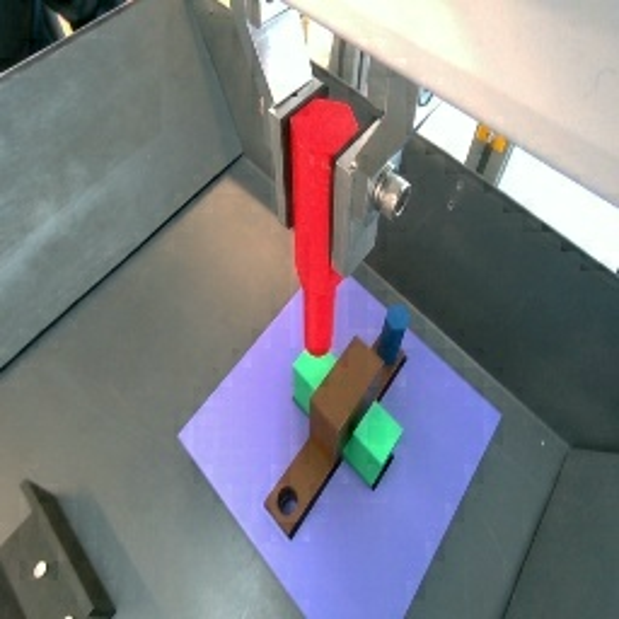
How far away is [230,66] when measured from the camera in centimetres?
53.2

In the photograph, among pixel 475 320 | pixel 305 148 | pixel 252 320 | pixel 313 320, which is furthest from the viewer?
pixel 252 320

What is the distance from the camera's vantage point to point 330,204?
0.129 metres

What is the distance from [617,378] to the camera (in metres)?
0.341

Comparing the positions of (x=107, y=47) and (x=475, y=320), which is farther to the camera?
(x=107, y=47)

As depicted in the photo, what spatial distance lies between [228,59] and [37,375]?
0.397m

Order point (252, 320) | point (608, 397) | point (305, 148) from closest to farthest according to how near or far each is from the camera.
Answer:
point (305, 148), point (608, 397), point (252, 320)

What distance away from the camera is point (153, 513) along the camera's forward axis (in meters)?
0.387

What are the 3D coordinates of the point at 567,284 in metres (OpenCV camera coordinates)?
(0.237, -0.017, 0.335)

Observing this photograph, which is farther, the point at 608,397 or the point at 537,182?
the point at 537,182

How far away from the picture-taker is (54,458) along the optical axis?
410 mm

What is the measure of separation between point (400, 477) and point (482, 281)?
17.9 centimetres

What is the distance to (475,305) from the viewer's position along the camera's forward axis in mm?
420

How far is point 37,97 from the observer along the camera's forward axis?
0.464 m

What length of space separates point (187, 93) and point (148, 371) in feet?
1.029

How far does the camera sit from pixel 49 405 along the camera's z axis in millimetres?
436

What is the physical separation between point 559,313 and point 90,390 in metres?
0.506

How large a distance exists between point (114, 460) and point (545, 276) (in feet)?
1.506

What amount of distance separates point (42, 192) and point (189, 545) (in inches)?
14.53

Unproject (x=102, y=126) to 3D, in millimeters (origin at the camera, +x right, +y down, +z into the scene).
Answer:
(-267, -183, 500)

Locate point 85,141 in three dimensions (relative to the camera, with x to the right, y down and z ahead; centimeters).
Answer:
(-28.5, -16.5, 49.1)

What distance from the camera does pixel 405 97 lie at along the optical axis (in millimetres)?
94

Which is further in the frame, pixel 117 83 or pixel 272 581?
pixel 117 83
